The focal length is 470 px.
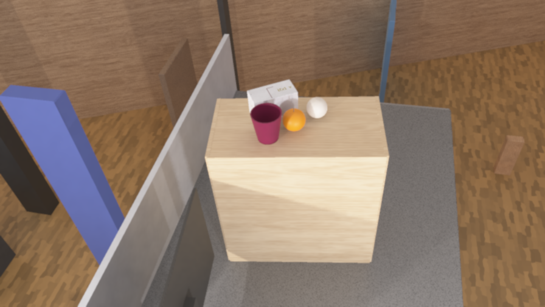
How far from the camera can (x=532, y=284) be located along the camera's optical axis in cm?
242.7

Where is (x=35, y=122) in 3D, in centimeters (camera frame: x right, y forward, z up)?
(-86.1, 170.1, 11.2)

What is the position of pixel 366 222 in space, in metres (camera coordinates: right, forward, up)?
(0.274, 1.363, -0.199)

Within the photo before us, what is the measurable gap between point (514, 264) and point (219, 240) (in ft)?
5.772

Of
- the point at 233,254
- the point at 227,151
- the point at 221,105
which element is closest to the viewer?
the point at 227,151

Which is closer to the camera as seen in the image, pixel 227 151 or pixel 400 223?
pixel 227 151

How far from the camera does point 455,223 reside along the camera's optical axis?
5.266 feet

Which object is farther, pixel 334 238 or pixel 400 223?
pixel 400 223

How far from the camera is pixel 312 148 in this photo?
120.6 centimetres

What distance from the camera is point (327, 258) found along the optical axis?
1.512 meters

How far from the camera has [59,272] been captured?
2.643 meters

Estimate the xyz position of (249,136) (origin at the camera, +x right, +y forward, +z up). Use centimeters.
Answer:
(-6.3, 125.2, 4.6)

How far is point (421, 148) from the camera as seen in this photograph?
1.862 metres

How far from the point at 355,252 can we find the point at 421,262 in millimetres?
221

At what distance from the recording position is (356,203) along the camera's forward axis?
130.6cm

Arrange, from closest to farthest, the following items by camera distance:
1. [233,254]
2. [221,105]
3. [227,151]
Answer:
[227,151], [221,105], [233,254]

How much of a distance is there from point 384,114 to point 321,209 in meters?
0.837

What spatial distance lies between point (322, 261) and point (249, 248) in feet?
0.794

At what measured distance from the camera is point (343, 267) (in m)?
1.510

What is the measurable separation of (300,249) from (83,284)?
163.2 centimetres

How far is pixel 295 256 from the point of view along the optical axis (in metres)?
1.511

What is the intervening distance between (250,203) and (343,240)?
12.79 inches
